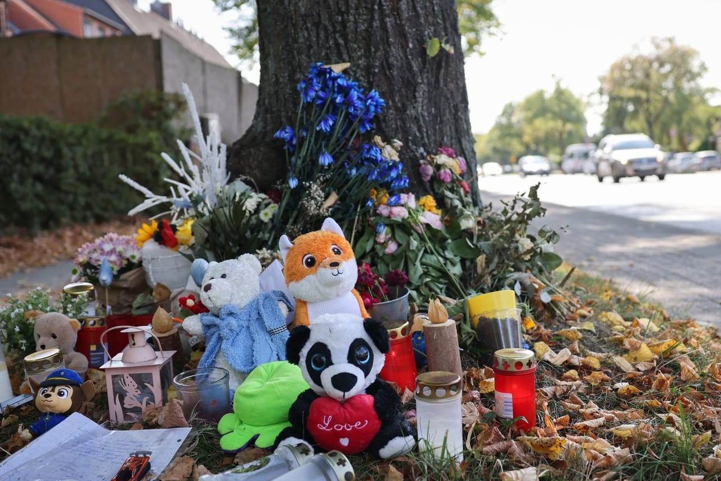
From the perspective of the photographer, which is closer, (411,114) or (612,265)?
(411,114)

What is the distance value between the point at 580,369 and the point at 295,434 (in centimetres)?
132

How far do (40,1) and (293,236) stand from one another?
110ft

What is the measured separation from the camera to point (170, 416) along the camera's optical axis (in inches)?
100

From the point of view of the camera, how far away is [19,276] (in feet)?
24.9

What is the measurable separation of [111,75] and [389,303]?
33.7 feet

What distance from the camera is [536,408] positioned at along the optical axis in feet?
7.85

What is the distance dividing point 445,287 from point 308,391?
131 centimetres

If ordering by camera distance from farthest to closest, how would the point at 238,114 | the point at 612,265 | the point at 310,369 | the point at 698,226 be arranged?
1. the point at 238,114
2. the point at 698,226
3. the point at 612,265
4. the point at 310,369

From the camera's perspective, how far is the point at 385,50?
365 centimetres

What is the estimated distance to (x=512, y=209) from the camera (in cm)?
364

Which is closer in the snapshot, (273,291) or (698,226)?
(273,291)

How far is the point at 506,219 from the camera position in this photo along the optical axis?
3597mm

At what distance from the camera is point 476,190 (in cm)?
395

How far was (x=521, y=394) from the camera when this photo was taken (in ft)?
7.38

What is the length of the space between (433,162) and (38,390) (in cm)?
224

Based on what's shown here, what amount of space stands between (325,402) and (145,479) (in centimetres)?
61

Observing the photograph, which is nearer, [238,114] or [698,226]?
[698,226]

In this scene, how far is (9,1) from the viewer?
28.8 metres

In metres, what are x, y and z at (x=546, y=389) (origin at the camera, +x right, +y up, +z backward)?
(0.75, -0.60, -2.55)

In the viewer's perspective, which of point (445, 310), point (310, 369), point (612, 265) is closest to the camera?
point (310, 369)

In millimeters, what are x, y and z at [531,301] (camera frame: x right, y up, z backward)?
(932, -333, -3438)

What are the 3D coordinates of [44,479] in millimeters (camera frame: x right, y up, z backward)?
(-1013, -768, -2208)
